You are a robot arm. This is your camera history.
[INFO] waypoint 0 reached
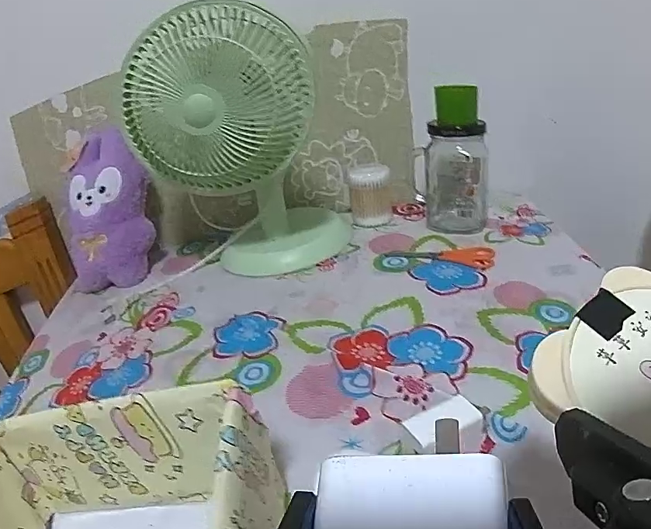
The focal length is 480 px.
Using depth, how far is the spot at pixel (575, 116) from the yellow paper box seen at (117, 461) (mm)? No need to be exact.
749 millimetres.

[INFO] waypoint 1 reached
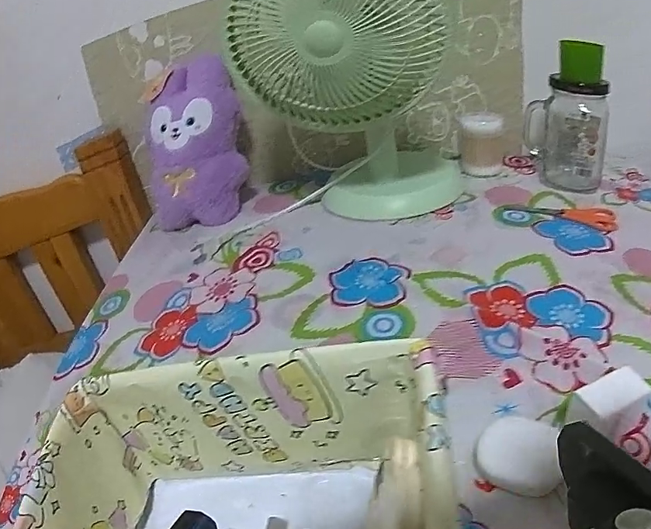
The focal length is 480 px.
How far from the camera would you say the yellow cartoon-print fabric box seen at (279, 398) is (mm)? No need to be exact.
227 millimetres.

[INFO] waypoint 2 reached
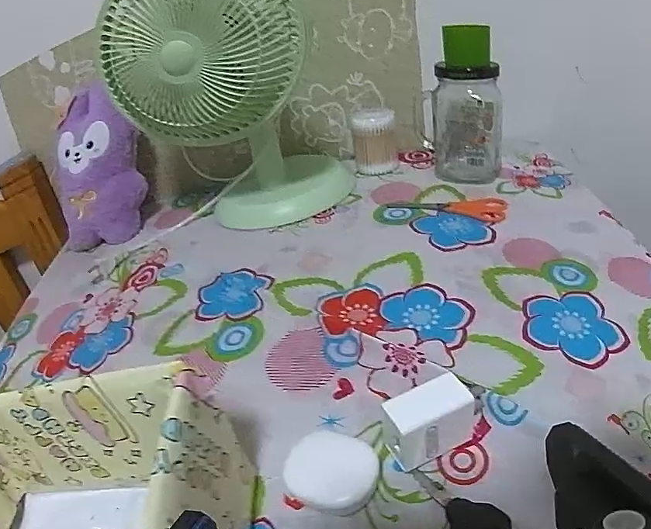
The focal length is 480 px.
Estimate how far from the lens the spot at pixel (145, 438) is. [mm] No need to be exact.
228 millimetres.

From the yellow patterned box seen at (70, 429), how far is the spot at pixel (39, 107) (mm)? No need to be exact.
571 millimetres.

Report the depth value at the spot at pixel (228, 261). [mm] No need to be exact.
482 millimetres.

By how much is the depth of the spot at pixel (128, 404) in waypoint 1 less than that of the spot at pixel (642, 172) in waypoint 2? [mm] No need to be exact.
425 millimetres.

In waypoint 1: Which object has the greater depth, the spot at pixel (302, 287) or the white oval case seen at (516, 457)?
The spot at pixel (302, 287).

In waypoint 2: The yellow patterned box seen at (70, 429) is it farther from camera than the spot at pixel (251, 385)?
No.

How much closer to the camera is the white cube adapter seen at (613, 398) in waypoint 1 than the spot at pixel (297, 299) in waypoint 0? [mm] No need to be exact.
277 millimetres.

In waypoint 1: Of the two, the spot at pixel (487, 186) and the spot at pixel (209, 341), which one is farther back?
The spot at pixel (487, 186).

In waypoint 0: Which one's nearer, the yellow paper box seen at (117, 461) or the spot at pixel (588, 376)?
The spot at pixel (588, 376).

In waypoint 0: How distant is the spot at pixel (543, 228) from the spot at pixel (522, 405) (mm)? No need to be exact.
341 millimetres.

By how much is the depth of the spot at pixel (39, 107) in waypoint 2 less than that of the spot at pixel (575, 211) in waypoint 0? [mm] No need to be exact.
139 millimetres.

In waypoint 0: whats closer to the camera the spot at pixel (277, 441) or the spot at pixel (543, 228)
The spot at pixel (277, 441).

